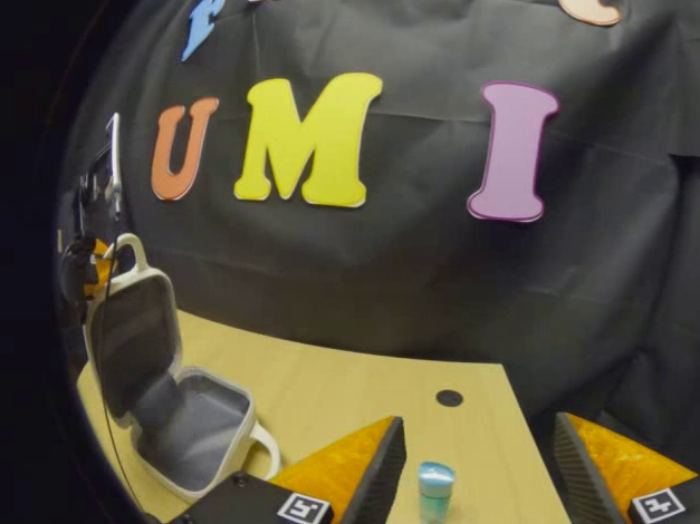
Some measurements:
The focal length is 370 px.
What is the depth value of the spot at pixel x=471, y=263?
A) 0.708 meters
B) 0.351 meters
A) 0.708 meters
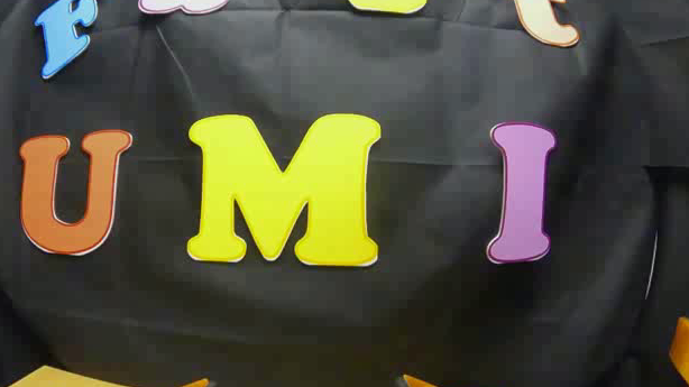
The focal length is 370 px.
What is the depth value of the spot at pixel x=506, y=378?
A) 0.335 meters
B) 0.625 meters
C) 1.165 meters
B) 0.625 meters
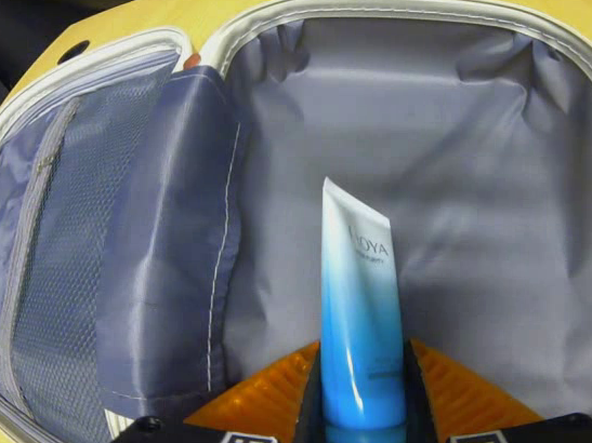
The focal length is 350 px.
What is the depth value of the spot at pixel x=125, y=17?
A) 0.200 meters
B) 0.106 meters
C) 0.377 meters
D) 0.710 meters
C) 0.377 meters
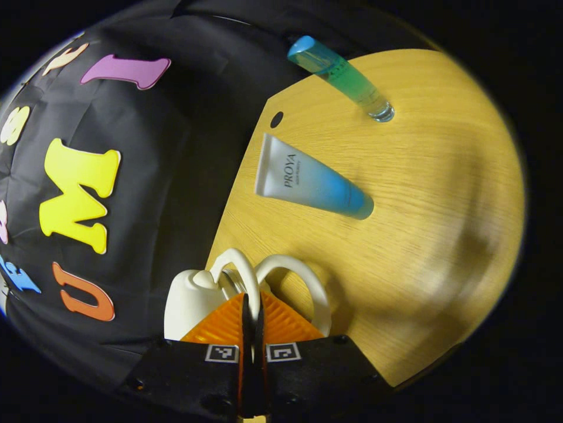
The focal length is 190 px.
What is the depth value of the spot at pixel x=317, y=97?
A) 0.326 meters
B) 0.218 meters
A) 0.326 meters
